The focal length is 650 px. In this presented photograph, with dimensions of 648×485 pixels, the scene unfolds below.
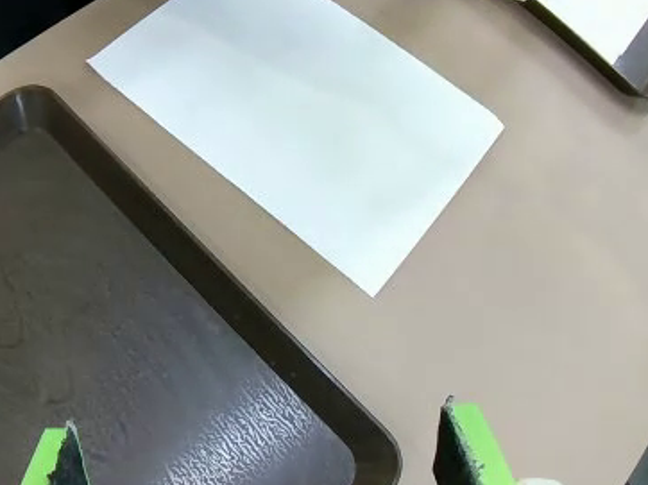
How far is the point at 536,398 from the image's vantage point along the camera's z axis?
461mm

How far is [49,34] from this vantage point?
0.494 m

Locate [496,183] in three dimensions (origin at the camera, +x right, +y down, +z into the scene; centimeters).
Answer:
(14.5, -4.8, 52.8)

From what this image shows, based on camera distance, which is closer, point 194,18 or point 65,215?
point 65,215

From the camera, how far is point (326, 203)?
1.595 feet

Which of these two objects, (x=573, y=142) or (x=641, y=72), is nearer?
(x=573, y=142)

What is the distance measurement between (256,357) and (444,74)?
308mm

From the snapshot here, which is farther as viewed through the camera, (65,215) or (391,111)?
(391,111)

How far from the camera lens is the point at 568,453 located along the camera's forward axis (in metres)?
0.449

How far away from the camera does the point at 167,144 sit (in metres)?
0.478

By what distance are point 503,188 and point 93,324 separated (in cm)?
34.1

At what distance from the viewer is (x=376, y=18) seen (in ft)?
1.890

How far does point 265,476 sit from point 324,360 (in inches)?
3.53

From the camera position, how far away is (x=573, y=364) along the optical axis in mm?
479

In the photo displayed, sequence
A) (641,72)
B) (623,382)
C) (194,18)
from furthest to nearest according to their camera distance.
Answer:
(641,72) > (194,18) > (623,382)

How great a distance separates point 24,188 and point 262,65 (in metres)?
0.220

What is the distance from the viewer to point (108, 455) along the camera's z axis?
1.234 ft

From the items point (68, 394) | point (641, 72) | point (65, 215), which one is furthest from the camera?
point (641, 72)

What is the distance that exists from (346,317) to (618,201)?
0.288 metres

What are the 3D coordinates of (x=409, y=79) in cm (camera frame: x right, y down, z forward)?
(7.7, -14.1, 55.3)

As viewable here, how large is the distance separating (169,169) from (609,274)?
14.70 inches

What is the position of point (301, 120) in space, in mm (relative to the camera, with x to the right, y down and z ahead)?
(-17, -97, 512)

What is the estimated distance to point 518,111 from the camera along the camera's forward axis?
1.858 feet
